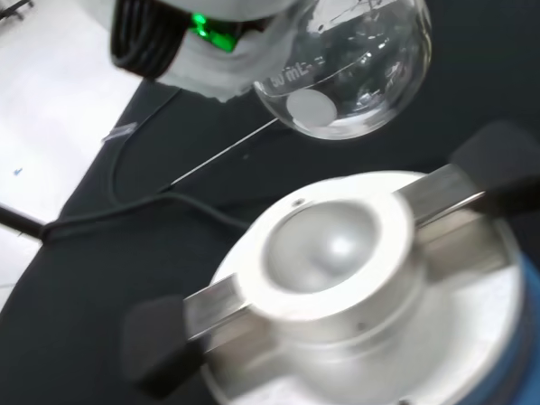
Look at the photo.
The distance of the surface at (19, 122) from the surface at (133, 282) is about 289.2 centimeters.
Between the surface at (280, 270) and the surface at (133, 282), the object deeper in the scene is the surface at (133, 282).
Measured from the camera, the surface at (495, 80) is 45.4 centimeters away.
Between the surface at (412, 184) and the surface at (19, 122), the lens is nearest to the surface at (412, 184).
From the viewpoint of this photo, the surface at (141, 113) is 70.8 centimeters away.
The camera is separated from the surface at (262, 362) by 23.1 centimeters.
